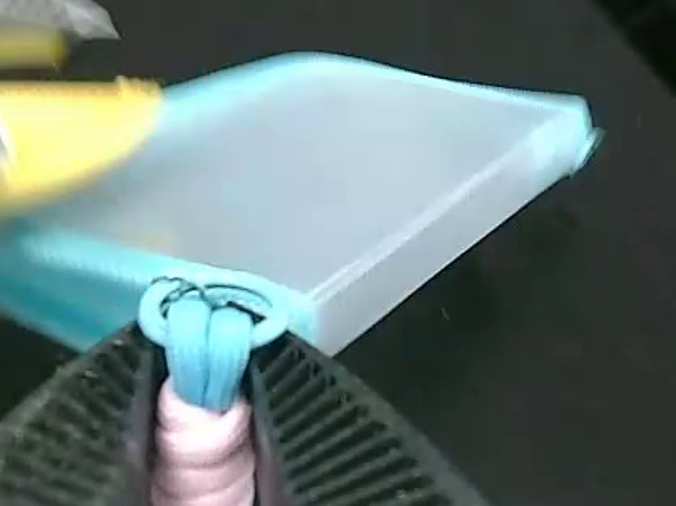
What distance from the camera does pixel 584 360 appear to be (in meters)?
0.33

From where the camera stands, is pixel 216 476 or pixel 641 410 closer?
pixel 216 476

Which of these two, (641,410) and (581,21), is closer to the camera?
(641,410)

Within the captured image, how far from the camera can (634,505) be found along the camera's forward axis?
313mm

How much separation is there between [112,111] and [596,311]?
252mm

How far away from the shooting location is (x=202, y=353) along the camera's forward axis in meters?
0.11

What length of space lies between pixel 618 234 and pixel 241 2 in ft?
0.71

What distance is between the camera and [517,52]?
0.40 metres

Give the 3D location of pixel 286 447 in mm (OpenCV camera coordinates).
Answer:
(-7, 25, 96)

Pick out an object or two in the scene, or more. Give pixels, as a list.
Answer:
- braided zipper cord (200, 463)

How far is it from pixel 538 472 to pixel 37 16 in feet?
0.81

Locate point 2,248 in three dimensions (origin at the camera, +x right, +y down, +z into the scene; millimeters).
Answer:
(-75, -1, 157)

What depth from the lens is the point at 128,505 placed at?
0.09 meters

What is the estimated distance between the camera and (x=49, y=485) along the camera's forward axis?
0.281 ft

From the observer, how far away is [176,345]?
0.364 ft

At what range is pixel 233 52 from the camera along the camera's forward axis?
12.89 inches

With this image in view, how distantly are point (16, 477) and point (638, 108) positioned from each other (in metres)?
0.40

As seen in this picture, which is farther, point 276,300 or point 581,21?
point 581,21
